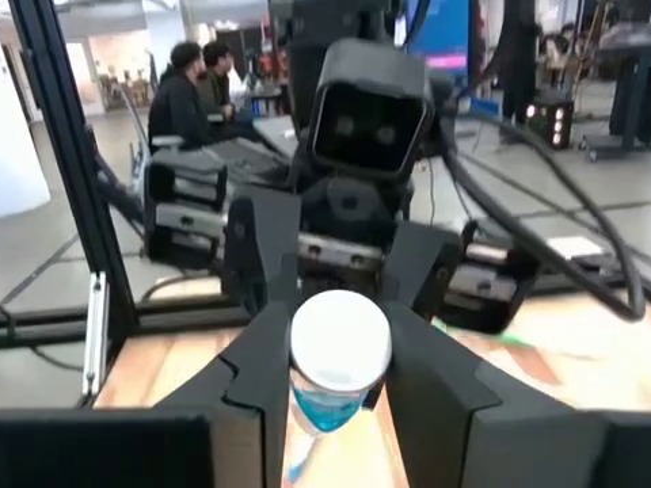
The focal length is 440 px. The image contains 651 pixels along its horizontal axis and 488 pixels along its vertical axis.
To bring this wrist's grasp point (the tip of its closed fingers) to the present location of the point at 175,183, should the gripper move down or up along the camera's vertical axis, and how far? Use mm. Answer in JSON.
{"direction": "up", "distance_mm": 47}

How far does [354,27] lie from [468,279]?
0.140m

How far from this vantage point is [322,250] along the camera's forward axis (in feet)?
0.662

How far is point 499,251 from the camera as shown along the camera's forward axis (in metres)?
0.211

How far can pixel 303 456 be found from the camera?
41.3 centimetres

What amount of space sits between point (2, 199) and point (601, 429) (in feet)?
15.071

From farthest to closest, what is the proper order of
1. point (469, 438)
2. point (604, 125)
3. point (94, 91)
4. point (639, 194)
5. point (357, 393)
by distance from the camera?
point (604, 125) > point (94, 91) > point (639, 194) > point (357, 393) > point (469, 438)

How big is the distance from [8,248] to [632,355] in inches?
150.86

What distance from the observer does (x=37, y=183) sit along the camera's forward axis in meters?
3.703

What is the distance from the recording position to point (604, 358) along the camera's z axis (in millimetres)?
526

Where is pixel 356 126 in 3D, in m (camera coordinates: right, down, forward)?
(0.013, -0.051, 0.191)

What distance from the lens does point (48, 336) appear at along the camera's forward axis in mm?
595

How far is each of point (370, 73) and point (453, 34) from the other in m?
0.784

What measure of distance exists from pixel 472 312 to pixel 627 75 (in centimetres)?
502.6

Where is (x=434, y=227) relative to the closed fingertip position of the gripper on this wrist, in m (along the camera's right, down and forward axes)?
(0.042, -0.026, 0.075)

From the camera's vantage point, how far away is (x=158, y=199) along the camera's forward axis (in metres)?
0.198

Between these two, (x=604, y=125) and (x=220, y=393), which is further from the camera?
(x=604, y=125)

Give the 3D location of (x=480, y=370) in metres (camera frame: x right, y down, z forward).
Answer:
(0.024, 0.020, 0.071)

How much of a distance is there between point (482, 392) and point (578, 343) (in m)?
0.574

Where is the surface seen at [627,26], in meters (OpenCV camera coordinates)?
(2.700, -1.956, 4.117)

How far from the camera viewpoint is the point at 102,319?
54.3cm

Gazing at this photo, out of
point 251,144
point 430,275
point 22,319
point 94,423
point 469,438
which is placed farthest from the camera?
point 251,144

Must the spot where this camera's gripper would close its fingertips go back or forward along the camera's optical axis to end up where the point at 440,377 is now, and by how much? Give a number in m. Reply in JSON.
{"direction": "back", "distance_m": 0.041}

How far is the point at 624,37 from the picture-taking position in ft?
13.665

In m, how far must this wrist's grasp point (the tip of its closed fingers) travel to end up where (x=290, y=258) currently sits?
0.061

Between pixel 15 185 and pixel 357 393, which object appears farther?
pixel 15 185

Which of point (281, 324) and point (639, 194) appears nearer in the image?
point (281, 324)
